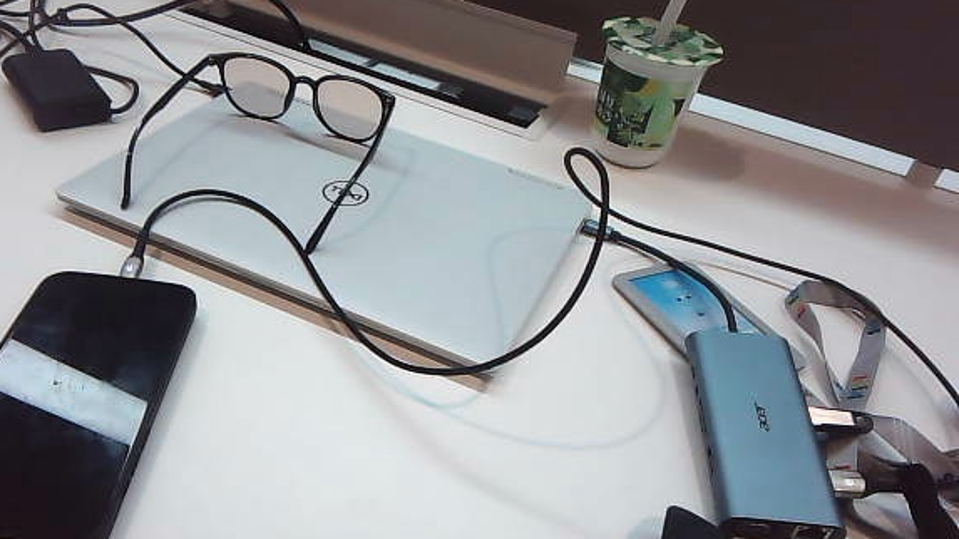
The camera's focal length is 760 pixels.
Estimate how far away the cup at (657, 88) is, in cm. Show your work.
True size ≈ 9.3 cm
Endpoints: (649, 165), (662, 45)
Size in pixels = sqrt((662 - 649)^2 + (165 - 45)^2) = 121 px
Distance = focal length * true size / size in pixels = 760 * 9.3 / 121 = 58.4 cm
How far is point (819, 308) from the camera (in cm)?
49.9
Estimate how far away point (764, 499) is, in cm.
34.9
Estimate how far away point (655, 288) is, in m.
0.488
